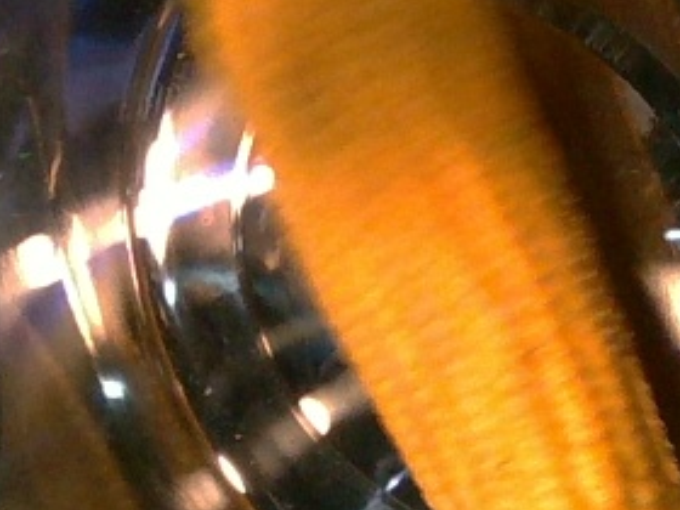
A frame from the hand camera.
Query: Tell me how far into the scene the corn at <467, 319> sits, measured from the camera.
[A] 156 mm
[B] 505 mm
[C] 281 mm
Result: A
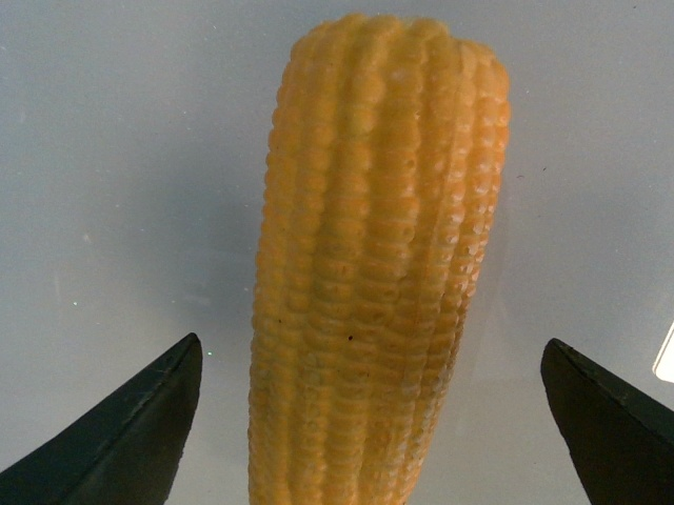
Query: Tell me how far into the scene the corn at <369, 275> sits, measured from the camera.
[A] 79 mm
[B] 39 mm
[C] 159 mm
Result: A
